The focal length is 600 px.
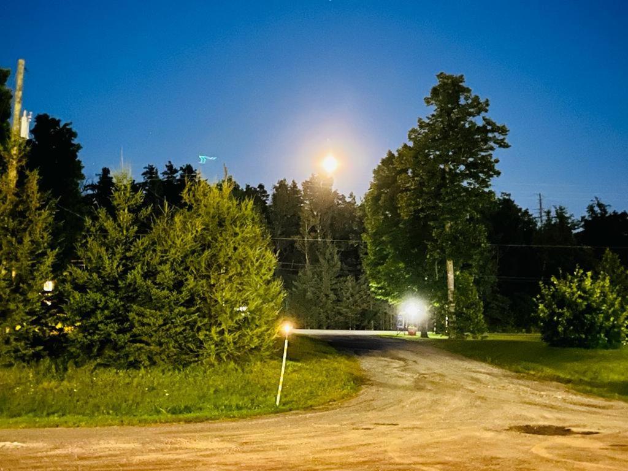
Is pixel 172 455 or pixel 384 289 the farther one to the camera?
pixel 384 289

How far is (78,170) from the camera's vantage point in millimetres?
34688

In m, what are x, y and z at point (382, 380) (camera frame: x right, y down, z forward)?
(2.44, 5.18, 21.25)

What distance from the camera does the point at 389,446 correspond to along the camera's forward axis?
1021 cm

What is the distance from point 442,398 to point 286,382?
495cm

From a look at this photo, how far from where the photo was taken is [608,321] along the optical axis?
26.6 metres

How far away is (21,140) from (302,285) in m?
54.7

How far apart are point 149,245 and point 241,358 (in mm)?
4786

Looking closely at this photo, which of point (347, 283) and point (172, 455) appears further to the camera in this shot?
point (347, 283)

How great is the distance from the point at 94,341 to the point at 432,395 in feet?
33.8

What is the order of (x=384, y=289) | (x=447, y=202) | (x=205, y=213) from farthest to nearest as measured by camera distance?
(x=384, y=289) > (x=447, y=202) > (x=205, y=213)

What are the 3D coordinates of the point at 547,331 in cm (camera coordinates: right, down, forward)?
(1125, 463, 2870)

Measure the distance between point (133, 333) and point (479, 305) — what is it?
26.8m

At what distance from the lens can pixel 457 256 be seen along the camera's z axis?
1660 inches

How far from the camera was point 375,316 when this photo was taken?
6981cm

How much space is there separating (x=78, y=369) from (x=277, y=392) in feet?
19.4

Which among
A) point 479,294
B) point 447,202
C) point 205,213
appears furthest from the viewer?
point 479,294

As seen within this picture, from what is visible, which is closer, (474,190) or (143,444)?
(143,444)

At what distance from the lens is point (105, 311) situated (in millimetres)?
18047

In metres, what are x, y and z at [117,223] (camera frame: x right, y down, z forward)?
(-6.24, -0.38, 18.91)

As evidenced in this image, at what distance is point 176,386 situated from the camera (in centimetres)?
1684

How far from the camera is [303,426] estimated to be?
12523mm

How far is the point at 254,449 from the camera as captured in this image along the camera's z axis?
389 inches
